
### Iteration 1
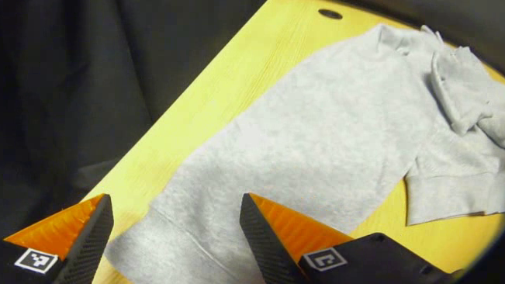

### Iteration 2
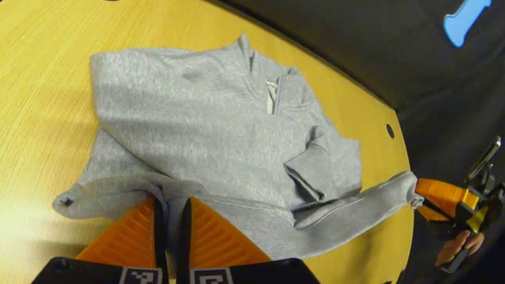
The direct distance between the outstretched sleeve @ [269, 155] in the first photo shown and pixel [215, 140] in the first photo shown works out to 0.048 m.
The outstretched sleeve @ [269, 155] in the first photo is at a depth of 0.210 m.
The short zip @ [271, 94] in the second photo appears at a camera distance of 0.377 m.
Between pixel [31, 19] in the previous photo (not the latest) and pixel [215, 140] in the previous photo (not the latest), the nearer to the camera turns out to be pixel [215, 140] in the previous photo (not the latest).
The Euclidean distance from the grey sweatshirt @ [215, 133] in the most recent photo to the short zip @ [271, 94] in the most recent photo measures 0.148 m.
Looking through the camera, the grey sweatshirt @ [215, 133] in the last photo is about 0.266 m away.
